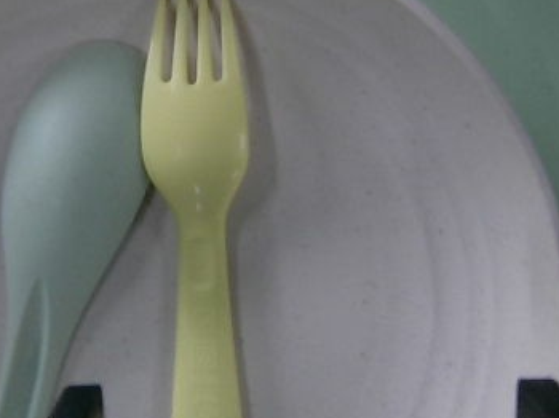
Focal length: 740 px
To bring the fork at [192, 107] to the middle of the view, should the viewport pan left or right?
a: left
b: right
Answer: a: left
A bar sliding in from the right side of the image would reach which one last, the fork at [192, 107] or the spoon at [75, 184]?
a: the spoon
b: the fork
Answer: a: the spoon
Suppose you tipped the photo onto its side so its top edge faced right. Which of the spoon at [75, 184] or the fork at [192, 107] would sit nearer the right edge?
a: the spoon
b: the fork
Answer: b: the fork
To centre the spoon at [75, 184] in the photo, should the camera be panned right or left?
a: right
b: left
Answer: b: left
